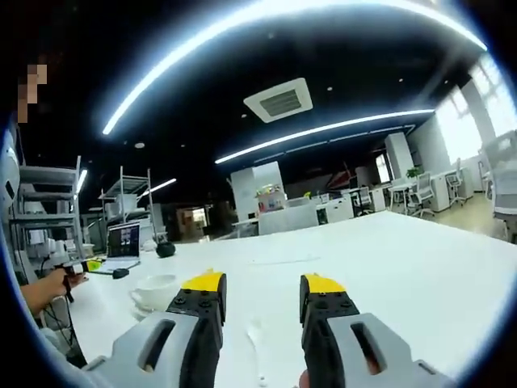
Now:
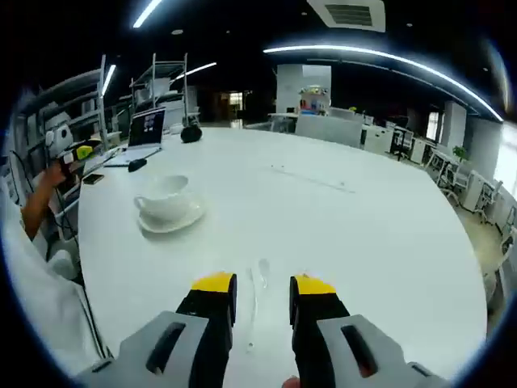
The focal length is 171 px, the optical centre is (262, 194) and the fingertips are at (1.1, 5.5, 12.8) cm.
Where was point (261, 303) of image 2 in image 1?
[261, 349]
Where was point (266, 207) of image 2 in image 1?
[247, 289]
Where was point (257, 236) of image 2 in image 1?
[245, 308]
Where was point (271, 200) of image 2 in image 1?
[250, 283]
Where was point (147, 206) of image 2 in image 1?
[144, 296]
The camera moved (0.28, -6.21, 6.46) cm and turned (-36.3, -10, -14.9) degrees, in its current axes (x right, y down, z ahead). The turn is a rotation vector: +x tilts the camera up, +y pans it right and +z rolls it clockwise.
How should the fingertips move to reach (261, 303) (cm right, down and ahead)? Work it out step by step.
Match in image 1: (261, 349)
Lens distortion: too large to triangulate
Depth by eye ≈ 17.7 cm
Right of the camera ≈ -0.2 cm
Down from the camera ≈ 13.1 cm
Offset = (right, down, depth) - fingertips = (-0.2, 13.1, 17.7) - (1.1, 5.5, 12.8) = (-1.3, 7.6, 4.9) cm
If I closed now, would that point be between the fingertips? no
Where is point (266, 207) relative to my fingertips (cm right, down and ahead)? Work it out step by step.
Match in image 1: (247, 289)
Lens distortion: too large to triangulate
Depth by eye ≈ 35.4 cm
Right of the camera = (x - centre x) × depth / focal length = (266 - 262) × 35.4 / 171 = 0.8 cm
Down from the camera = (y - centre y) × depth / focal length = (207 - 194) × 35.4 / 171 = 2.7 cm
Offset = (right, down, depth) - fingertips = (0.8, 2.7, 35.4) - (1.1, 5.5, 12.8) = (-0.3, -2.8, 22.6) cm
If I closed now, would that point be between the fingertips? no
